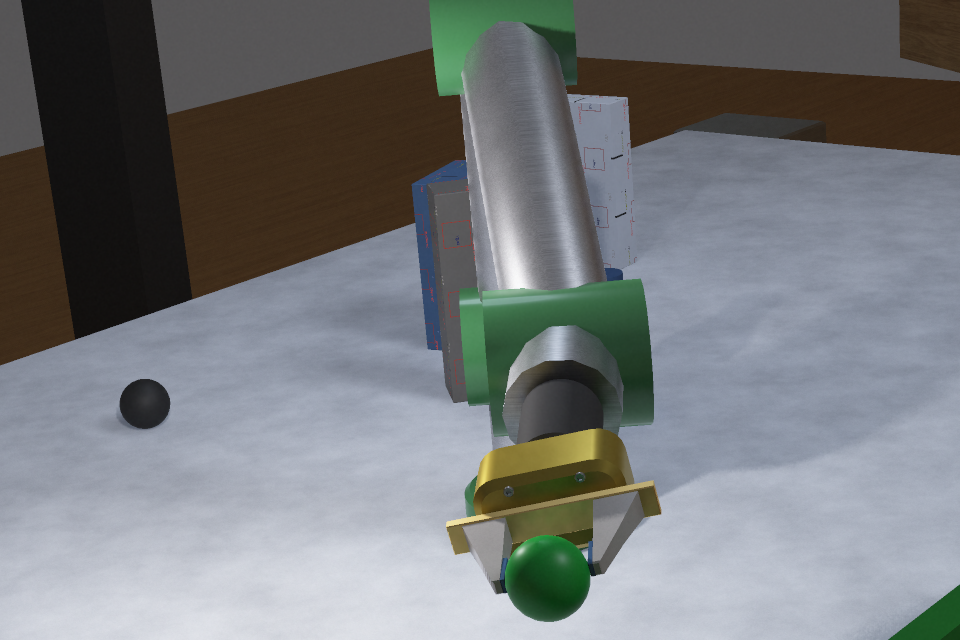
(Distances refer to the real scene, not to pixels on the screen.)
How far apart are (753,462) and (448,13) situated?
453mm

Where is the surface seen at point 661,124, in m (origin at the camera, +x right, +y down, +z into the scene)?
(0.603, -0.649, 5.973)

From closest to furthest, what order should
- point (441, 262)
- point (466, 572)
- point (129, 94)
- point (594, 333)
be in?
point (594, 333) < point (466, 572) < point (441, 262) < point (129, 94)

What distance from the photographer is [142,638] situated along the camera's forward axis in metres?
1.17

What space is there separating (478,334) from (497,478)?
1.207 ft

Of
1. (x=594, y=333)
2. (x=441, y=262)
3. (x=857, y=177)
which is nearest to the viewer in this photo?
(x=594, y=333)

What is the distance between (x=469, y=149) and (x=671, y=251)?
79.9cm

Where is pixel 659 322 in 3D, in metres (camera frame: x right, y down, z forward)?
(0.170, 0.002, 1.702)

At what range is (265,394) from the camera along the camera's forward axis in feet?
5.25

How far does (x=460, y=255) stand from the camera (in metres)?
1.50

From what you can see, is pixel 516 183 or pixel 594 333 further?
pixel 516 183

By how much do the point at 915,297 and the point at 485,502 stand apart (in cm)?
97.1

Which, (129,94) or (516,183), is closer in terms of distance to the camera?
(516,183)

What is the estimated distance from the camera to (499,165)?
41.17 inches

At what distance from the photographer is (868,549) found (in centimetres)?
120.1

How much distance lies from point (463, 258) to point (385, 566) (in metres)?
0.35

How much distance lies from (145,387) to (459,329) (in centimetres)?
27.0

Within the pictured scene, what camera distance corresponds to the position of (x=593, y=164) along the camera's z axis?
186.0cm

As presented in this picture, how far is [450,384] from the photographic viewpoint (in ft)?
5.05

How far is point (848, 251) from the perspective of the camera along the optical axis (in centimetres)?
187.5

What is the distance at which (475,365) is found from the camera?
1198mm

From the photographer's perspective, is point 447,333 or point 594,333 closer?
point 594,333

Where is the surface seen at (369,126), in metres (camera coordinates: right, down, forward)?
(-0.391, -0.684, 6.357)
